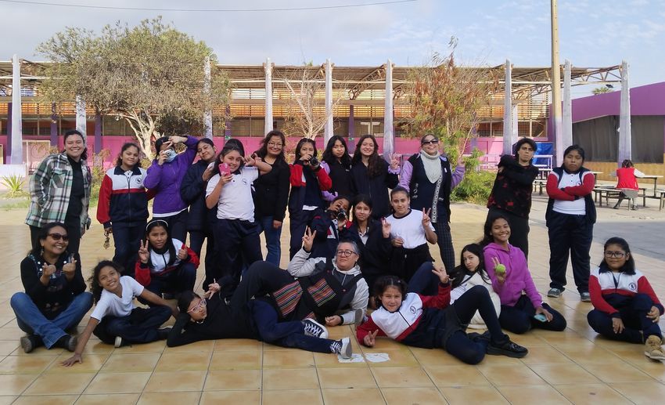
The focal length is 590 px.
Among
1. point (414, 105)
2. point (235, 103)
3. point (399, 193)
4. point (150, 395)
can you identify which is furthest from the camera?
point (235, 103)

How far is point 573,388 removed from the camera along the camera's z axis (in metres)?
3.50

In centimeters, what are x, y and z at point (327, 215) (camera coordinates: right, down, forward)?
(-5, 11, 529)

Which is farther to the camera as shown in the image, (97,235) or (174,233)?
(97,235)

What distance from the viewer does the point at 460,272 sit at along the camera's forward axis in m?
4.66

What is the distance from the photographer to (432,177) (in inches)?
225

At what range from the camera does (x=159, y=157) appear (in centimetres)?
545

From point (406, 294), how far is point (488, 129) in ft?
96.3

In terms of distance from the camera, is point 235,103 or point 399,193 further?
point 235,103

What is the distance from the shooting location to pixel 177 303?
4.38 metres

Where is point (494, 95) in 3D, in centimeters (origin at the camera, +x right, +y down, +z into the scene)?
(718, -470, 2597)

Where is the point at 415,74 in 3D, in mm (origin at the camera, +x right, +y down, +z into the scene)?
(2771, -4282, 19719)

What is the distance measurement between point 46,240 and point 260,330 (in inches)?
66.7

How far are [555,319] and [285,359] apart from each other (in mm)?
2205

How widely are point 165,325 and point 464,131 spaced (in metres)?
13.5

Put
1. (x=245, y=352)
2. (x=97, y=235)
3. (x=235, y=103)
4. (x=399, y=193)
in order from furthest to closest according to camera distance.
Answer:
(x=235, y=103) > (x=97, y=235) > (x=399, y=193) > (x=245, y=352)

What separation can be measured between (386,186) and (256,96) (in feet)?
78.2

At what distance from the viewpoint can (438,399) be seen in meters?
3.35

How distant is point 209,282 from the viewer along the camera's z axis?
5.48 m

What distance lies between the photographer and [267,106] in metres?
23.6

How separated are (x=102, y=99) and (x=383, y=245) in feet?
48.9

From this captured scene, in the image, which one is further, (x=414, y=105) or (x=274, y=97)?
(x=274, y=97)

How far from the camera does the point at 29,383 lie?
3.58 metres
